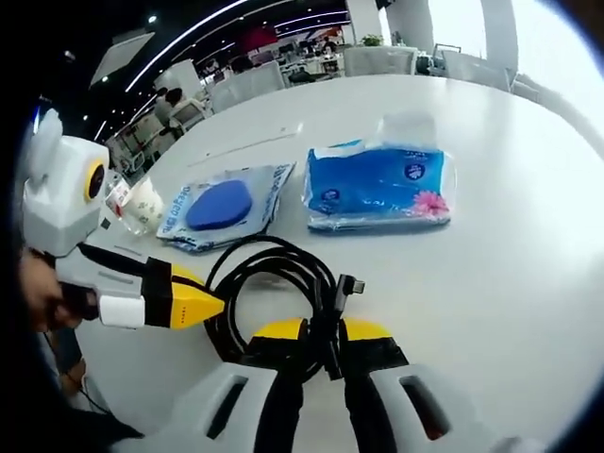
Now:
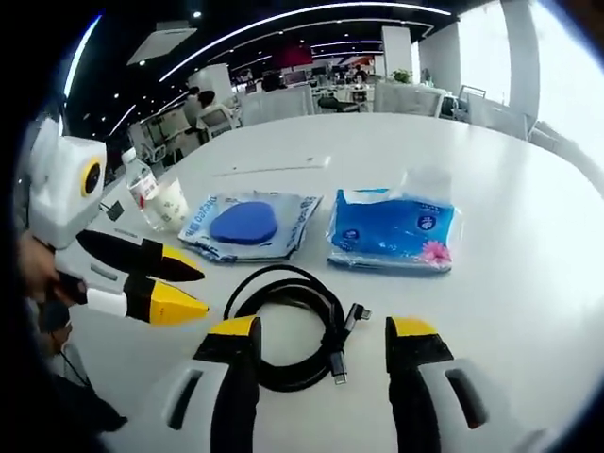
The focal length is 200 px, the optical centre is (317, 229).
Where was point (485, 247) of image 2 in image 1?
[483, 194]
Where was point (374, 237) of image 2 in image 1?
[356, 194]
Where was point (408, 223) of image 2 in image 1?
[393, 174]
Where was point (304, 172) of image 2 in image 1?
[277, 143]
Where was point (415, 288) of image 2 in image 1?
[412, 246]
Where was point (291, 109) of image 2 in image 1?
[261, 87]
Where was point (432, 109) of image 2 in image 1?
[407, 69]
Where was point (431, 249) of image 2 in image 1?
[424, 200]
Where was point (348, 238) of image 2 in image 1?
[328, 199]
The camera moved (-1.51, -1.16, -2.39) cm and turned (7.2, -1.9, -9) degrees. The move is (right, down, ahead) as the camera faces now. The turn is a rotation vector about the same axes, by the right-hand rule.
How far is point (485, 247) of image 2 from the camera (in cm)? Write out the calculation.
Same point in image 1: (483, 194)
Lens distortion: too large to triangulate
Depth ~ 19.2 cm
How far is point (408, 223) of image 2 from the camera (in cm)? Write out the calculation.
Same point in image 1: (393, 174)
Lens distortion: too large to triangulate
Depth ~ 19.7 cm
